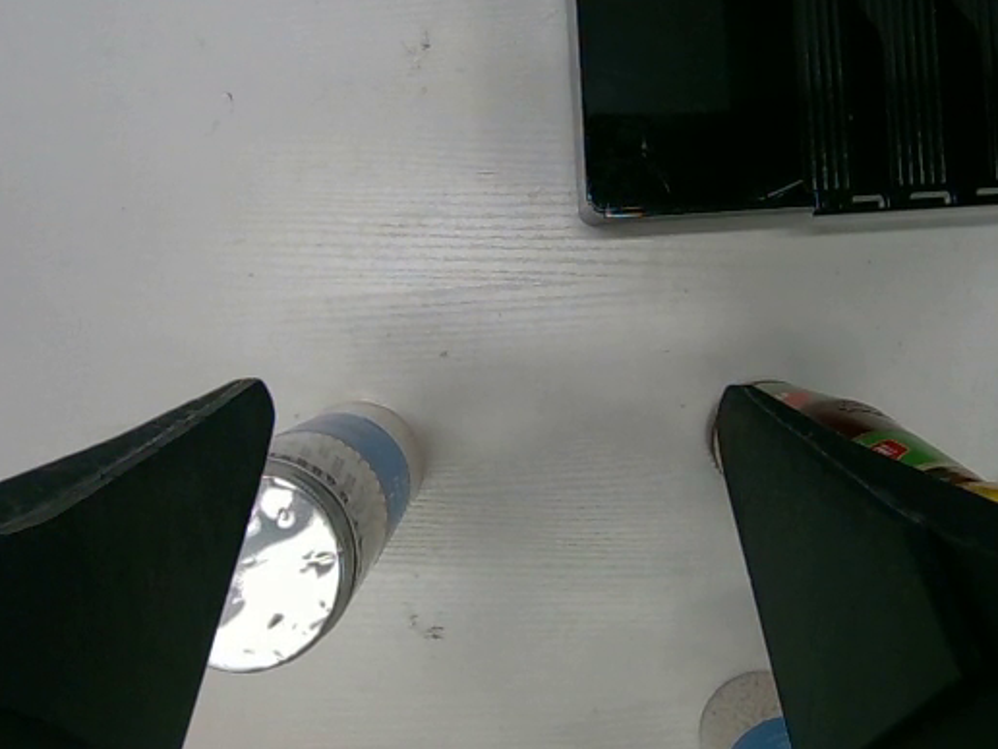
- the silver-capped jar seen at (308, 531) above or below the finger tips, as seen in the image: below
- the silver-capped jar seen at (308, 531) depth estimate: 206 millimeters
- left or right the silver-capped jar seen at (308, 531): left
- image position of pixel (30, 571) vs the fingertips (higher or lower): lower
